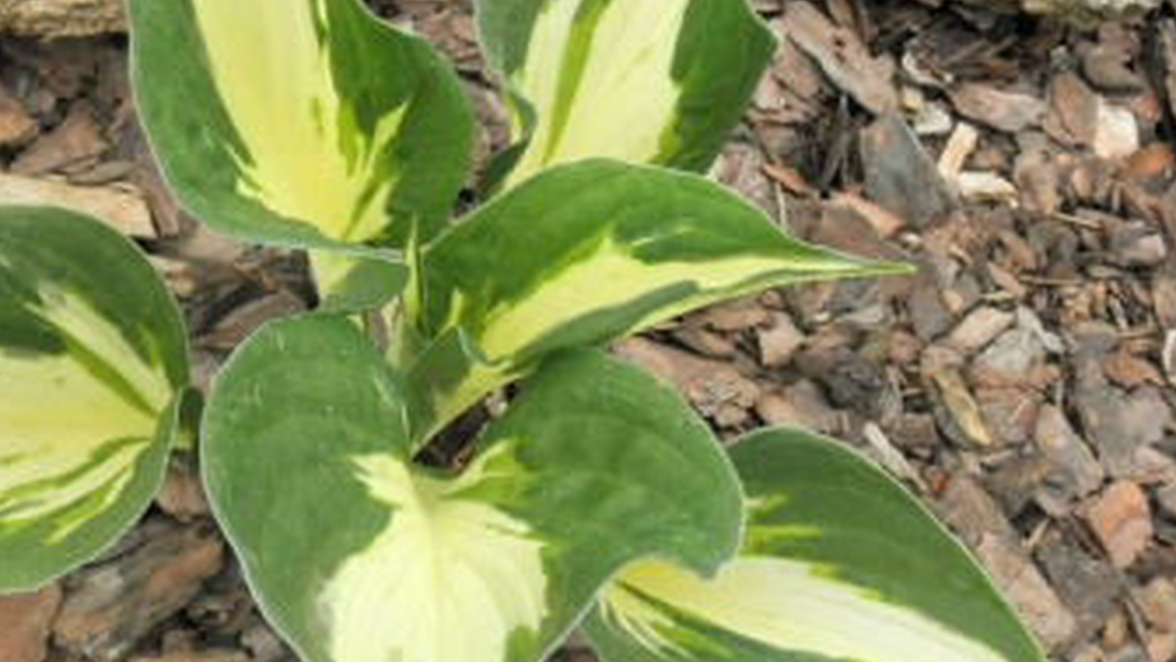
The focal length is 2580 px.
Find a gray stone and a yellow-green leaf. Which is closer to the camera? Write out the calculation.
Gray stone: at (904, 173), depth ≈ 74.3 cm
Yellow-green leaf: at (271, 29), depth ≈ 58.6 cm
Comparison: 58.6 < 74.3
Closer: yellow-green leaf
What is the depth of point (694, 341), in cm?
70.2
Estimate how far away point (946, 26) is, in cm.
78.2
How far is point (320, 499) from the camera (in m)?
0.543
